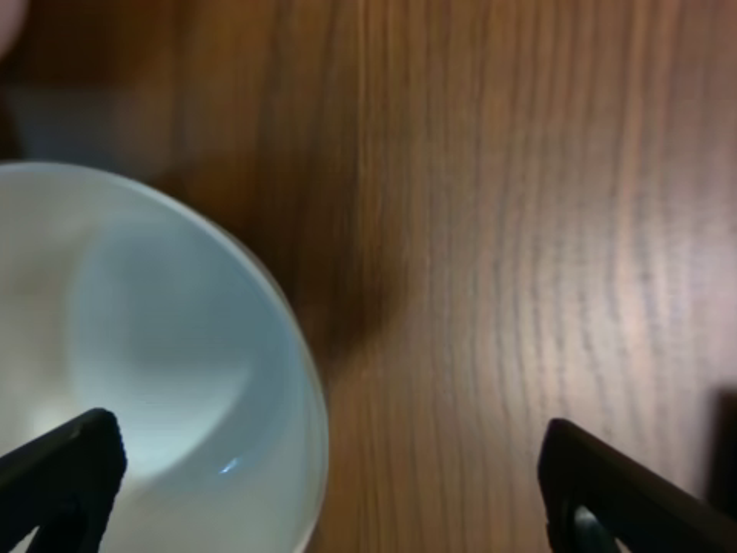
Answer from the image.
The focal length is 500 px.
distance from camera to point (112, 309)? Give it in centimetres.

About 14cm from the camera.

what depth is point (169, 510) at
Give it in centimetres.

16cm or so.

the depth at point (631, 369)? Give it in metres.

0.15m.

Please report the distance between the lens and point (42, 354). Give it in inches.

It's 6in away.

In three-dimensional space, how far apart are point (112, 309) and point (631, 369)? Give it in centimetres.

Close to 15cm.

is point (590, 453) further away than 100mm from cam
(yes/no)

No

